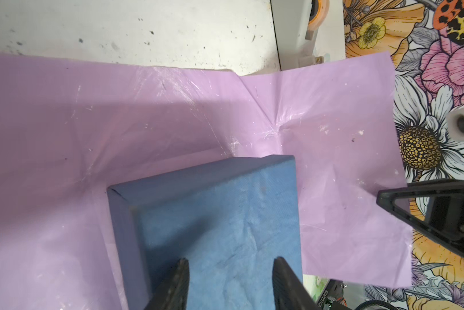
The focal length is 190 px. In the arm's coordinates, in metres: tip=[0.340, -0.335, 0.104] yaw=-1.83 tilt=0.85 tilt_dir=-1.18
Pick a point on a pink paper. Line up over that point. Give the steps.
Pink paper: at (71, 128)
Where the gripper would land: (207, 258)
Gap right in the image ≈ -0.055 m
Gap up in the image ≈ 0.070 m
Image right, in the arm's axes = (cos(yaw), sin(yaw)) = (cos(-1.83), sin(-1.83)) = (-0.256, -0.967)
Image up, in the arm's axes = (-sin(yaw), cos(yaw)) = (0.967, -0.256)
Move = gap right × image right + gap up × image up = -0.055 × (-0.256, -0.967) + 0.070 × (0.967, -0.256) = (0.082, 0.035) m
New position = tip + move = (0.340, -0.335) + (0.082, 0.035) = (0.422, -0.300) m
Length of the move = √(0.082² + 0.035²) = 0.089 m
Lined up already (within 0.02 m)? 0.089 ≥ 0.02, so no
